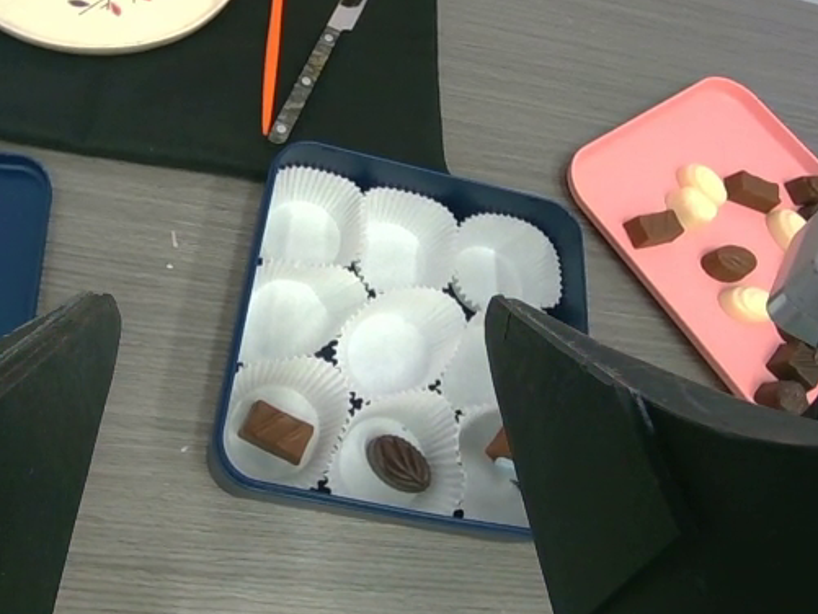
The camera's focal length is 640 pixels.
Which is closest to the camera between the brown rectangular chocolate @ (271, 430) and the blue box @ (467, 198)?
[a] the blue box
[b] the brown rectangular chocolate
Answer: [b] the brown rectangular chocolate
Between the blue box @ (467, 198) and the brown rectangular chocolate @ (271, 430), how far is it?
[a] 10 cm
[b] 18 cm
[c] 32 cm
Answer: [b] 18 cm
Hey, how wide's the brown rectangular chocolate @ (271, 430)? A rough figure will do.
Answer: 2 cm
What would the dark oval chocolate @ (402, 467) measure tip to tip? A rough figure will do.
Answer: 3 cm
